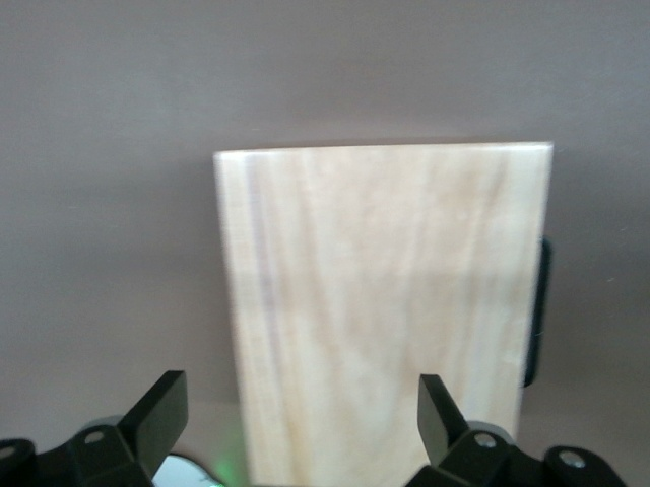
Next, the distance between pixel (123, 160) and the handle at (540, 316). A rough figure will do. Spell it out.
Answer:
Six hundred twenty-two millimetres
Next, the distance between pixel (554, 293) and pixel (505, 367). A rough figure will do. Spell it out.
Answer:
Two hundred forty-nine millimetres
Next, the distance between pixel (7, 293) and pixel (373, 409). A rough figure will do. Spell it out.
Answer:
Six hundred sixteen millimetres
Next, the distance between pixel (71, 369) and pixel (384, 317). A rough figure will do. Spell it out.
Answer:
Five hundred ninety millimetres
